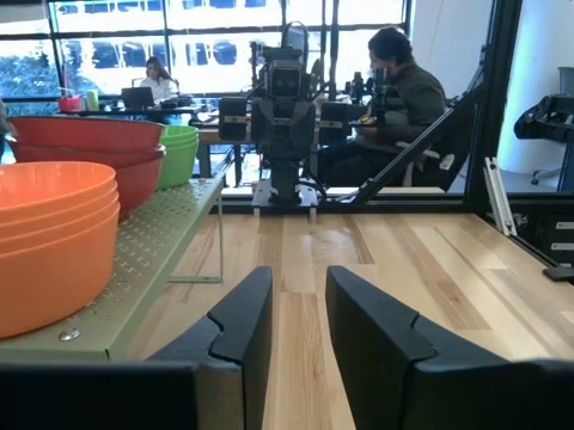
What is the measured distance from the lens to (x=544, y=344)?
38.7 cm

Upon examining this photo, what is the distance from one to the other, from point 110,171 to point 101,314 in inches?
3.21

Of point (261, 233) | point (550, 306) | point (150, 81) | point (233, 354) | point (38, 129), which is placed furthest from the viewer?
point (150, 81)

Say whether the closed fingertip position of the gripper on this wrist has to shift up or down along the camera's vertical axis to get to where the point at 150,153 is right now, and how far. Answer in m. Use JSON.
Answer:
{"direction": "up", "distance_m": 0.070}

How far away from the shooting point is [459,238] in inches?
25.26

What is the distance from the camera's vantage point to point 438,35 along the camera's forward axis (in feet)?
12.317

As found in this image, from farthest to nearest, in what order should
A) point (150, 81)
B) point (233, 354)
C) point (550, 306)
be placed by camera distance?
point (150, 81)
point (550, 306)
point (233, 354)

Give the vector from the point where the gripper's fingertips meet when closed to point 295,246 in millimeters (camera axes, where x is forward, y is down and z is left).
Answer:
(500, 30, -9)

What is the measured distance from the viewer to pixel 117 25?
12.359ft

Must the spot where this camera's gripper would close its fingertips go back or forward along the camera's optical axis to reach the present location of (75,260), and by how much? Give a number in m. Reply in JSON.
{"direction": "forward", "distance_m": 0.076}

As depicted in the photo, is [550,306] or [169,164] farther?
[550,306]

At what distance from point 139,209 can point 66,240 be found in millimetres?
185

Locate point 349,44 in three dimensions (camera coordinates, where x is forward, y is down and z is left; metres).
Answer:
(3.993, -1.738, -0.634)

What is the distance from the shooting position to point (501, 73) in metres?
0.696

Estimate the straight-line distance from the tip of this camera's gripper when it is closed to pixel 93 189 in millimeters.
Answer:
131

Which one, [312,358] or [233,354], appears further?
[312,358]

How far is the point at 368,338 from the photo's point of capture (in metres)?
0.074

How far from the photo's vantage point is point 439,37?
3761 mm

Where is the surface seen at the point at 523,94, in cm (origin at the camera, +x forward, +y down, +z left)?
(365.2, -110.1, -215.9)

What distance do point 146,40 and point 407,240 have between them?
3979 mm

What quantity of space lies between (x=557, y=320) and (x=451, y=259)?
0.526ft

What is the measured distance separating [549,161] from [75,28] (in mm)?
4963

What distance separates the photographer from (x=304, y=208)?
0.749 metres

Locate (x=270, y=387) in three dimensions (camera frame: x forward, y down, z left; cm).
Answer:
(33.0, 14.9, 1.4)

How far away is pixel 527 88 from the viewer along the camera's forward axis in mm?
3616

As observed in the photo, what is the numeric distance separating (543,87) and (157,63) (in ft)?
11.784
